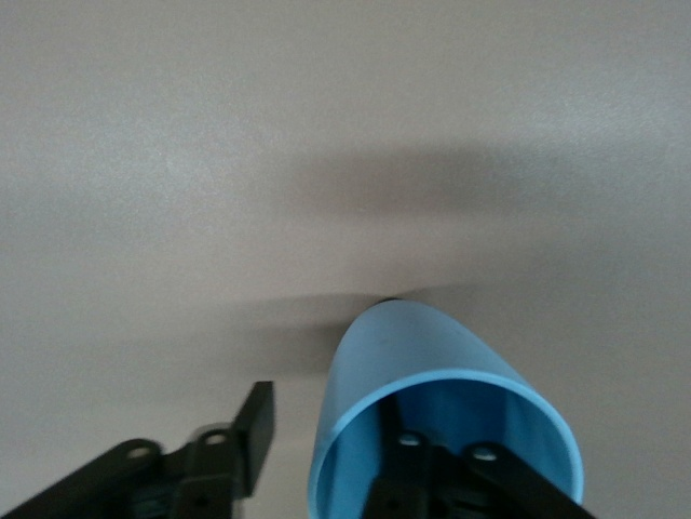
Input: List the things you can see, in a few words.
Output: Blue cup, black gripper fingers, plain grey surface
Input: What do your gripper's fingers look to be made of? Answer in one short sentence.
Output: They look like black plastic or dark-coated metal, with metal screws or pins.
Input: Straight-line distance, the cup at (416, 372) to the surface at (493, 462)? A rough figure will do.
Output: around 0.03 metres
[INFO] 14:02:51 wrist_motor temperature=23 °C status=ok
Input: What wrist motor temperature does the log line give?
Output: 23 °C
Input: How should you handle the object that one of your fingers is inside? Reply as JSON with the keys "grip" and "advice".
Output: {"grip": "gentle pinch on the wall", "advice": "Squeeze lightly so the wall doesn't bend, and move slowly so it doesn't slip."}
